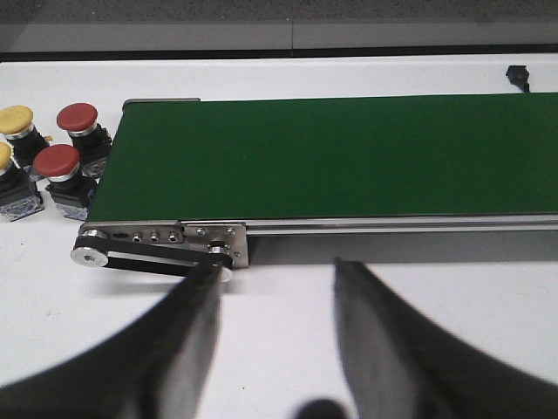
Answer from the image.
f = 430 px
- If you measured straight from the spot at column 398, row 91 to the spot at column 528, row 318 with a ruler, what would you get? Tell me briefly.
- Just about 31 cm.
- Nearer to camera: the spot at column 241, row 32, or the spot at column 528, row 318? Tell me briefly.
- Going with the spot at column 528, row 318.
- How far is the spot at column 265, row 312 away from the spot at column 241, row 32? Tell me briefly.
- approx 39 cm
- How much distance separates the camera from the spot at column 265, row 312? Tell me briefly.
- Looks like 37 cm.
